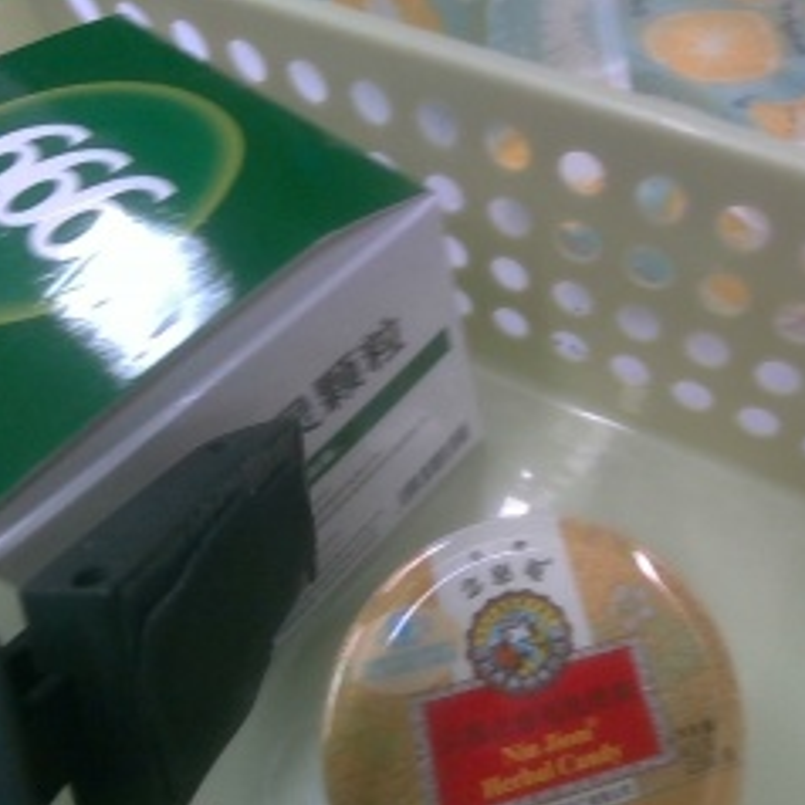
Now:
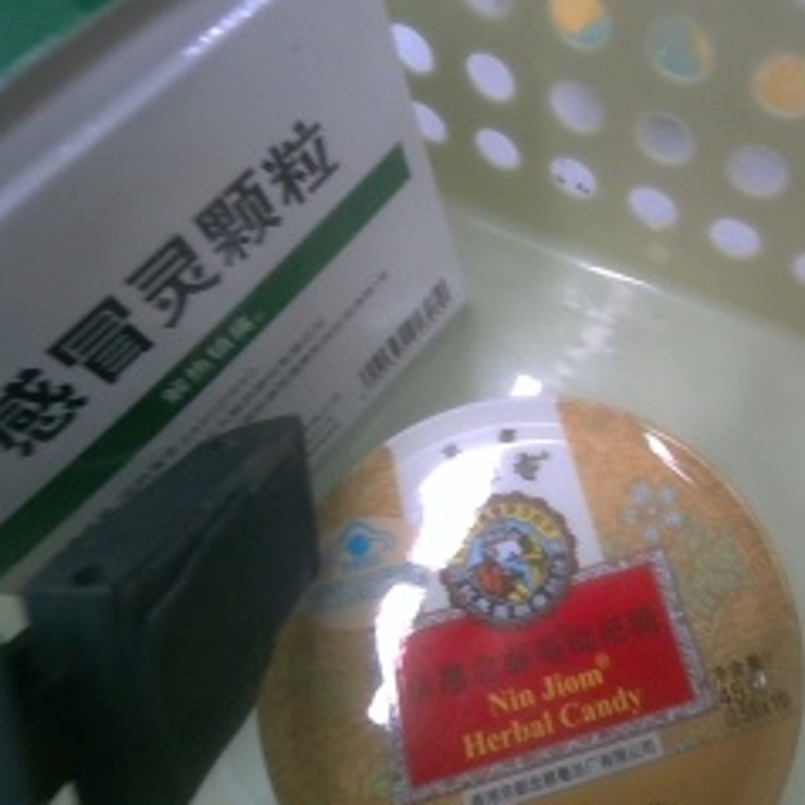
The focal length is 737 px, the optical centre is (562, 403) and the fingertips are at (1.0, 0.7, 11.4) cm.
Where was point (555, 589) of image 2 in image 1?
[555, 666]
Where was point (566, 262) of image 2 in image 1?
[560, 408]
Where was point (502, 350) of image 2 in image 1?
[508, 477]
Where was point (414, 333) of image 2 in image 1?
[441, 462]
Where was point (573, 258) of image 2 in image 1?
[566, 405]
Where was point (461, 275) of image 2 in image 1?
[479, 418]
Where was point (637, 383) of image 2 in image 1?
[616, 506]
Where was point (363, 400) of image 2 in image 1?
[398, 515]
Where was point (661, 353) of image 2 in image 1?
[635, 482]
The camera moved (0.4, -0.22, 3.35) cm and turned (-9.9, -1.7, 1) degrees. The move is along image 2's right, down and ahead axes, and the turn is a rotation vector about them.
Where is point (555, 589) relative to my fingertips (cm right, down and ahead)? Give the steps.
Same point in image 1: (555, 666)
Lens distortion: small
Without the rotation = (555, 666) rotated by (9.9, 1.7, -1) degrees = (580, 529)
Shift in y = 529 - 589 = -60 px
Pixels from centre = 529 - 403 = 126 px
Depth = (focal length × move down - pixels from centre × move ahead) / shift = (737 × (-0.22) - 126 × 3.35) / (-60) = (-162.14 - 422.1) / (-60) = -584.24 / (-60) = 9.7 cm
Right of the camera = (x - centre x) × depth / focal length = (555 - 562) × 9.7 / 737 = -0.1 cm
Down from the camera = (y - centre y) × depth / focal length = (589 - 403) × 9.7 / 737 = 2.4 cm
From the fingertips = (right, down, depth) - fingertips = (-0.1, 2.4, 9.7) - (1.0, 0.7, 11.4) = (-1.1, 1.7, -1.7) cm
Between the fingers? maybe
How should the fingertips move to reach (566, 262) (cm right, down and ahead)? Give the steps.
Same point in image 1: (560, 408)
Lens distortion: small
Without the rotation = (560, 408) rotated by (9.9, 1.7, -1) degrees = (581, 279)
Shift in y = 279 - 262 = 17 px
Pixels from centre = 279 - 403 = -124 px
Depth = (focal length × move down - pixels from centre × move ahead) / shift = (737 × (-0.22) - (-124) × 3.35) / 17 = (-162.14 - (-415.4)) / 17 = 253.26 / 17 = 14.9 cm
Right of the camera = (x - centre x) × depth / focal length = (566 - 562) × 14.9 / 737 = 0.1 cm
Down from the camera = (y - centre y) × depth / focal length = (262 - 403) × 14.9 / 737 = -2.9 cm
From the fingertips = (right, down, depth) - fingertips = (0.1, -2.9, 14.9) - (1.0, 0.7, 11.4) = (-0.9, -3.6, 3.5) cm
Between the fingers? no
